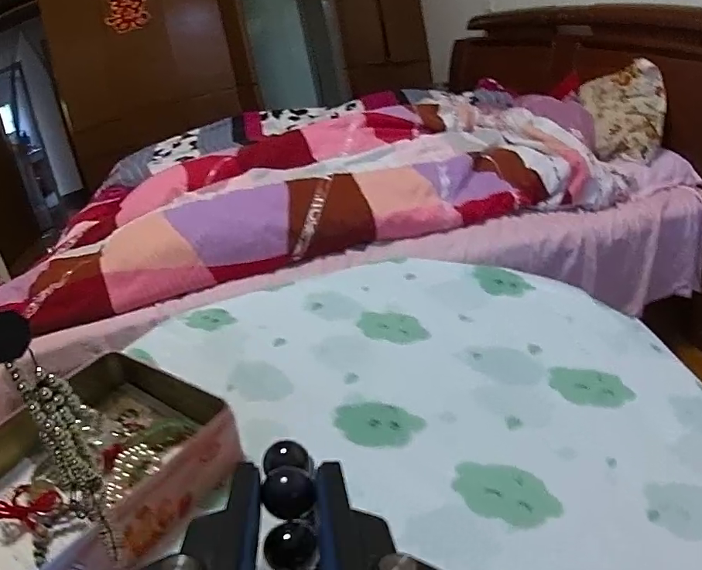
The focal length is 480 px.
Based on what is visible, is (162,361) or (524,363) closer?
(524,363)

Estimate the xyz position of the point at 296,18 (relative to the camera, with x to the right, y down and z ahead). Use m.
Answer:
(-0.383, -2.344, 3.645)

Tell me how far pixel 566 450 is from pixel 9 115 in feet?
15.848

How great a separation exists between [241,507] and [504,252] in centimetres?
96.9

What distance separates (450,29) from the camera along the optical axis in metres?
2.954

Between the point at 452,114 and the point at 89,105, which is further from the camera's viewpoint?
the point at 89,105

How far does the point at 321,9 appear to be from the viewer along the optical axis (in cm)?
318.2

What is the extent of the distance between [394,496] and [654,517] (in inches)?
6.60

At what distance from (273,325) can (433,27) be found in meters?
3.408

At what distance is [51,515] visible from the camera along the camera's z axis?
0.802 feet

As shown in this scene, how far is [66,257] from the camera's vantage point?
0.968 meters

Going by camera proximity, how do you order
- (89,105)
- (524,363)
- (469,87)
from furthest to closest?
(89,105), (469,87), (524,363)

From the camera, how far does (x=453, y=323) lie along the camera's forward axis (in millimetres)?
423

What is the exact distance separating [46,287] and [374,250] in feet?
2.298

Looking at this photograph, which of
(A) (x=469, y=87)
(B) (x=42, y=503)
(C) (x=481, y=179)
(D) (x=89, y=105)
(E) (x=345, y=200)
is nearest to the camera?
(B) (x=42, y=503)

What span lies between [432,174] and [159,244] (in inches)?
25.04

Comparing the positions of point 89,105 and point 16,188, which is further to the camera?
point 16,188

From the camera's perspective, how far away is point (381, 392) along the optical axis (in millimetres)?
357

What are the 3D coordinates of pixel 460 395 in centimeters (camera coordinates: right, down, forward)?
(8.3, 8.0, 34.1)

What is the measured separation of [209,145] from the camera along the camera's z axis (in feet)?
6.195

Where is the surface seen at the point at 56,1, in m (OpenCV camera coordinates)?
(-1.872, -2.070, 2.361)

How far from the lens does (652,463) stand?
0.250 meters

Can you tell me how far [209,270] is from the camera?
2.942ft
